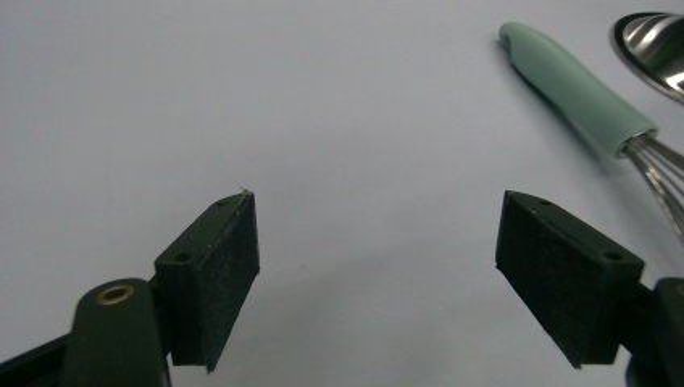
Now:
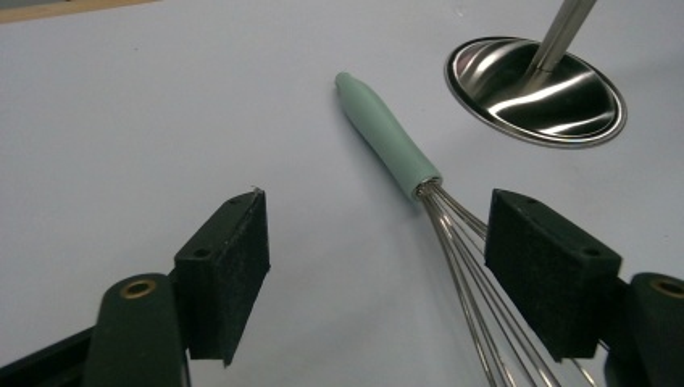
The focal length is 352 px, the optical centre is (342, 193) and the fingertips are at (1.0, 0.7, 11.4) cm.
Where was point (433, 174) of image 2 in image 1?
[648, 126]
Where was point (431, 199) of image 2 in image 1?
[638, 154]
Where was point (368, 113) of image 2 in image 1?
[550, 63]
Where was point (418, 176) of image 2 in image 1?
[626, 130]
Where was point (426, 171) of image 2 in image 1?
[638, 124]
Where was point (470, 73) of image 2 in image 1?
[636, 42]
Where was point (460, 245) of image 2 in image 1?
[670, 200]
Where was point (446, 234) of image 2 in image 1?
[657, 190]
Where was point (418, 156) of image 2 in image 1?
[624, 108]
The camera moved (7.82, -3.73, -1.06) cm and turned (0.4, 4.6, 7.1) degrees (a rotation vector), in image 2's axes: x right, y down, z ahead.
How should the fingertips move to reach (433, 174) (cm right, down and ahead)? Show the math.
Same point in image 1: (648, 126)
Lens distortion: small
Corrected for the turn = (648, 126) rotated by (-0.4, -4.6, -7.1) degrees = (592, 99)
Shift in x = 592 - 433 = 159 px
Pixels from centre = 592 - 342 = 250 px
Depth = (focal length * move right - pixels from centre * move ahead) / shift = (352 * 7.82 - 250 * (-1.06)) / 159 = (2752.64 - (-265)) / 159 = 3017.64 / 159 = 19.0 cm
Right of the camera = (x - centre x) * depth / focal length = (433 - 342) * 19.0 / 352 = 4.9 cm
Down from the camera = (y - centre y) * depth / focal length = (174 - 193) * 19.0 / 352 = -1.0 cm
From the fingertips = (right, down, depth) - fingertips = (4.9, -1.0, 19.0) - (1.0, 0.7, 11.4) = (3.9, -1.7, 7.6) cm
Between the fingers? no
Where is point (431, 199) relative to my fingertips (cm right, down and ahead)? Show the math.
Same point in image 1: (638, 154)
Lens distortion: small
Corrected for the turn = (638, 154) rotated by (-0.4, -4.6, -7.1) degrees = (586, 126)
Shift in x = 586 - 431 = 155 px
Pixels from centre = 586 - 342 = 244 px
Depth = (focal length * move right - pixels from centre * move ahead) / shift = (352 * 7.82 - 244 * (-1.06)) / 155 = (2752.64 - (-258.64)) / 155 = 3011.28 / 155 = 19.4 cm
Right of the camera = (x - centre x) * depth / focal length = (431 - 342) * 19.4 / 352 = 4.9 cm
Down from the camera = (y - centre y) * depth / focal length = (199 - 193) * 19.4 / 352 = 0.3 cm
From the fingertips = (right, down, depth) - fingertips = (4.9, 0.3, 19.4) - (1.0, 0.7, 11.4) = (3.9, -0.4, 8.0) cm
Between the fingers? no
